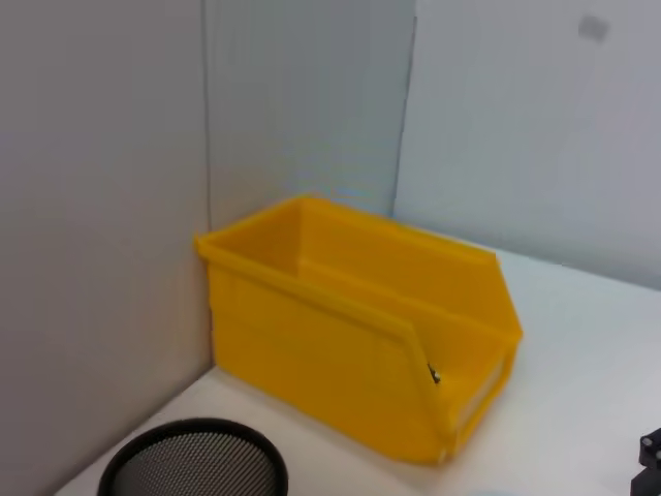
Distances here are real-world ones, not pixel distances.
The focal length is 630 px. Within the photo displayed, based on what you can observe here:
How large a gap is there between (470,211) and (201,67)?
473mm

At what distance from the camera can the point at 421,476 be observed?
0.433 m

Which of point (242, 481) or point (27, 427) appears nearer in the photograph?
point (242, 481)

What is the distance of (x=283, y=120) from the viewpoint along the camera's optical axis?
532 mm

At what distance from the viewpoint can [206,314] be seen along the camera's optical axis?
50.0cm

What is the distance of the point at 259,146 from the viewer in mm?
508

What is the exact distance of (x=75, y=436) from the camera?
408mm

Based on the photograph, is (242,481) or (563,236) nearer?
(242,481)

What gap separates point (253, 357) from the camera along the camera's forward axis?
483 mm

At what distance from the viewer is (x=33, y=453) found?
14.93 inches

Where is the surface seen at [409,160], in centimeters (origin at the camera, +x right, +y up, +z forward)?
(11.1, 11.7, 81.2)

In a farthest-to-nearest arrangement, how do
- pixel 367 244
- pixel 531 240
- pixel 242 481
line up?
pixel 531 240
pixel 367 244
pixel 242 481

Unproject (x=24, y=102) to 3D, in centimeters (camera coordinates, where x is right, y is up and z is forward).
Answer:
(-14.6, 7.2, 31.0)

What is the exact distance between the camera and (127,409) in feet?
1.465

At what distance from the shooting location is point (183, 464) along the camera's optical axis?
31.6 cm

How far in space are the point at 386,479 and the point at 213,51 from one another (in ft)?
1.024

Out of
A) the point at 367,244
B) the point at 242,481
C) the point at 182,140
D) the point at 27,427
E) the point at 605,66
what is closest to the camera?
the point at 242,481

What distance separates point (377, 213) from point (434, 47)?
0.209 metres

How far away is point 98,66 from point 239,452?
21.7cm

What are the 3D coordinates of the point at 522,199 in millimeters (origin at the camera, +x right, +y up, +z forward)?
(242, 62, 772)

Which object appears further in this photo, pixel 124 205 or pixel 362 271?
pixel 362 271

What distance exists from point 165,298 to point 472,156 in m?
0.466

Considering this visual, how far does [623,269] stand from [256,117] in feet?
1.636
